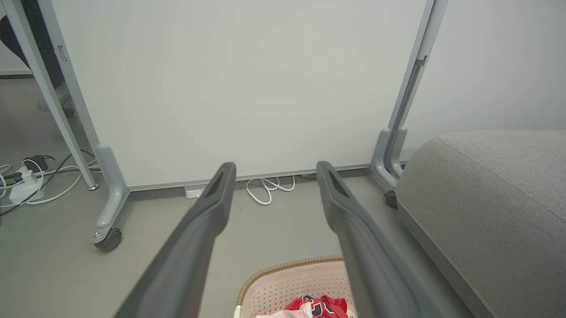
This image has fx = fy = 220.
1. How far would I have to move to get from the basket seen at (x=287, y=282) to the clothing seen at (x=316, y=306) in a straight line?
~7.4 centimeters
2. Please tell me the depth of the clothing seen at (x=316, y=306) as seen from the camera.
~42.9 centimeters
3. So is the seat seen at (x=486, y=198) further from the camera than 20 centimeters, would you say? Return a boolean.
true
4. Tell me the distance from the viewpoint to pixel (x=45, y=184).
~77.5 centimeters
5. What is the distance between the camera and the basket seen at (x=287, y=282)?
~43.8 centimeters
6. For this image, is pixel (x=266, y=13) less than 100 centimeters away from the camera? Return a boolean.
true
7. how far away is pixel (x=309, y=33) from the camera in this shot
~58.5 centimeters
8. how much further is pixel (x=453, y=74) than pixel (x=214, y=30) from the cam
~21.2 centimeters
